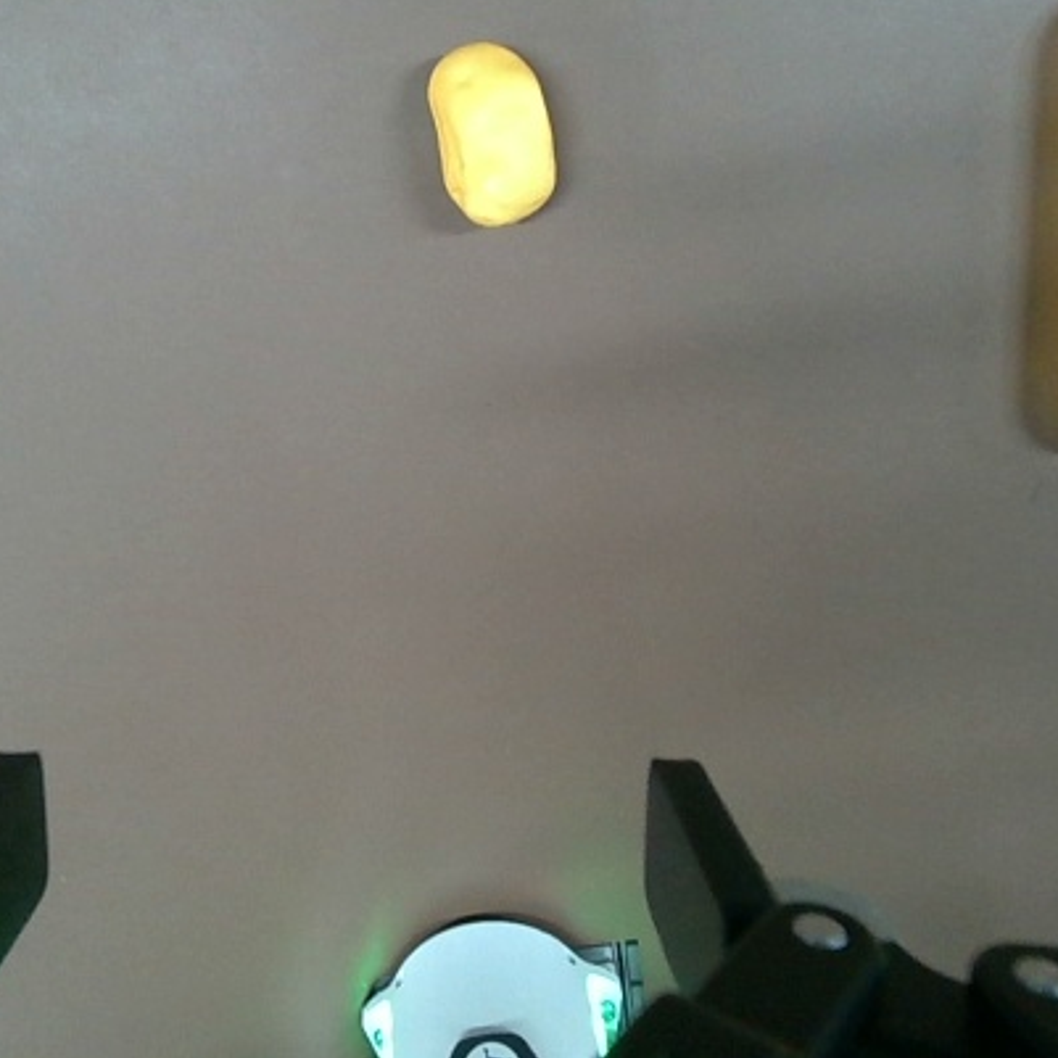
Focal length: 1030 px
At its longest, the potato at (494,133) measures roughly 9.2 centimetres.
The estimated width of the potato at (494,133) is 5.8 centimetres.
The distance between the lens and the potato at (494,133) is 50.1 centimetres.
